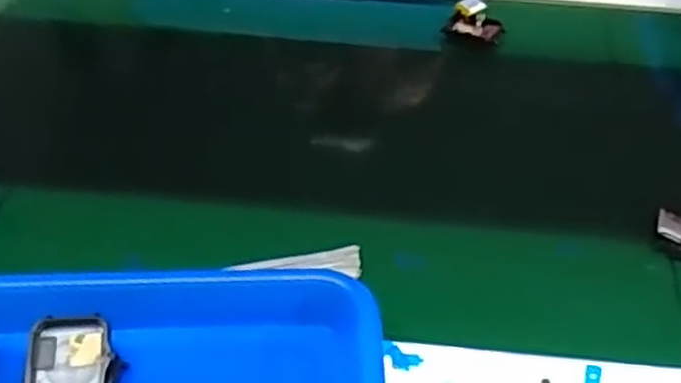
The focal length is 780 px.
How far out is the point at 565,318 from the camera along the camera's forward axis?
1058 millimetres

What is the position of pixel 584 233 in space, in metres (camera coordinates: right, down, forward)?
(0.332, 0.058, 1.046)

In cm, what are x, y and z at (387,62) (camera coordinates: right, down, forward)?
(6.0, -16.4, 99.3)

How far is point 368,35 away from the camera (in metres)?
0.666

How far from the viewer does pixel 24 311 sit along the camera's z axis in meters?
0.384

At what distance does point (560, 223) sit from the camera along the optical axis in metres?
1.062

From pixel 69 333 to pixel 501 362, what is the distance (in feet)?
0.714

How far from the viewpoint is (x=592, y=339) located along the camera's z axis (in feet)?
3.397

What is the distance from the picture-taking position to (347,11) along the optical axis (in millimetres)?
675

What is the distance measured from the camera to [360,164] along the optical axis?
1.116 m

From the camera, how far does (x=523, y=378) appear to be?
0.391 meters

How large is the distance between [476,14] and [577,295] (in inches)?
21.17

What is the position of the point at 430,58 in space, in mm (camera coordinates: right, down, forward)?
(113, -165, 971)

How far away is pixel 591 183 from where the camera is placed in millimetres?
1031
